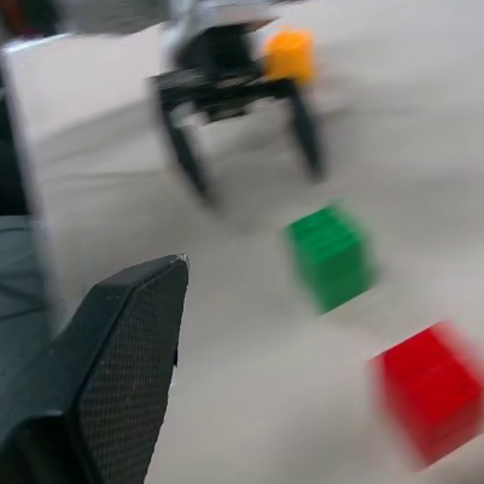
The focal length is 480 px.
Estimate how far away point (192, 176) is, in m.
0.29
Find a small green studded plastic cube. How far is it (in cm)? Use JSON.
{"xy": [328, 245], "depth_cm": 21.4}
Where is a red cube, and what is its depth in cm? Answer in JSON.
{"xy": [436, 386], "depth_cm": 15.5}
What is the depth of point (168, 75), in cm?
28.4
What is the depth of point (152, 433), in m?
0.08
